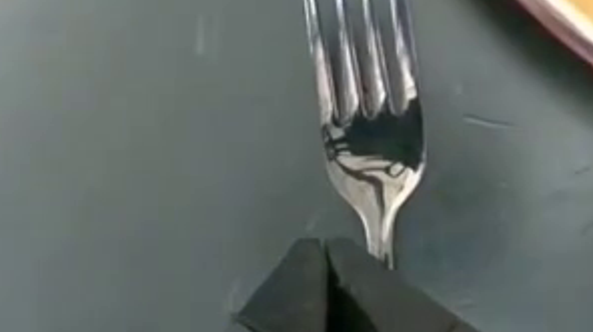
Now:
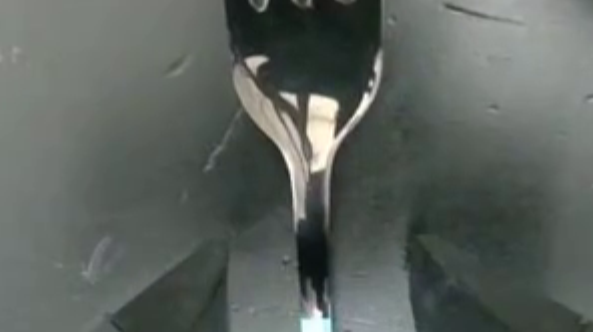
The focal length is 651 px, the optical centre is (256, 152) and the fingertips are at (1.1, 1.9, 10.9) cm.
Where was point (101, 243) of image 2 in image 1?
[237, 280]
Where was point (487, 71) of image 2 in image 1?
[498, 158]
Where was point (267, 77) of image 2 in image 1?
[350, 162]
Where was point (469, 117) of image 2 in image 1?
[489, 189]
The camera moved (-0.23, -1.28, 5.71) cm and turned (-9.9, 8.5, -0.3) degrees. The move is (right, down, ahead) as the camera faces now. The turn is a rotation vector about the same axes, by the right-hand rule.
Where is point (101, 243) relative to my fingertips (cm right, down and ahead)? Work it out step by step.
In image 1: (237, 280)
Lens distortion: small
Without the rotation = (237, 280) rotated by (9.9, -8.5, 0.3) degrees = (140, 166)
Shift in y = 166 - 243 = -77 px
Pixels from centre = 166 - 152 = 14 px
Depth = (focal length · move down - pixels from centre · move ahead) / shift = (651 · (-1.28) - 14 · 5.71) / (-77) = (-833.28 - 79.94) / (-77) = -913.22 / (-77) = 11.9 cm
Right of the camera = (x - centre x) · depth / focal length = (101 - 256) · 11.9 / 651 = -2.8 cm
Down from the camera = (y - centre y) · depth / focal length = (243 - 152) · 11.9 / 651 = 1.7 cm
From the fingertips = (right, down, depth) - fingertips = (-2.8, 1.7, 11.9) - (1.1, 1.9, 10.9) = (-3.9, -0.2, 1.0) cm
Between the fingers? maybe
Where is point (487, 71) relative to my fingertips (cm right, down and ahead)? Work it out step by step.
In image 1: (498, 158)
Lens distortion: small
Without the rotation = (498, 158) rotated by (9.9, -8.5, 0.3) degrees = (396, 48)
Shift in x = 396 - 487 = -91 px
Pixels from centre = 396 - 256 = 140 px
Depth = (focal length · move right - pixels from centre · move ahead) / shift = (651 · (-0.23) - 140 · 5.71) / (-91) = (-149.73 - 799.4) / (-91) = -949.13 / (-91) = 10.4 cm
Right of the camera = (x - centre x) · depth / focal length = (487 - 256) · 10.4 / 651 = 3.7 cm
Down from the camera = (y - centre y) · depth / focal length = (71 - 152) · 10.4 / 651 = -1.3 cm
From the fingertips = (right, down, depth) - fingertips = (3.7, -1.3, 10.4) - (1.1, 1.9, 10.9) = (2.6, -3.2, -0.5) cm
Between the fingers? no
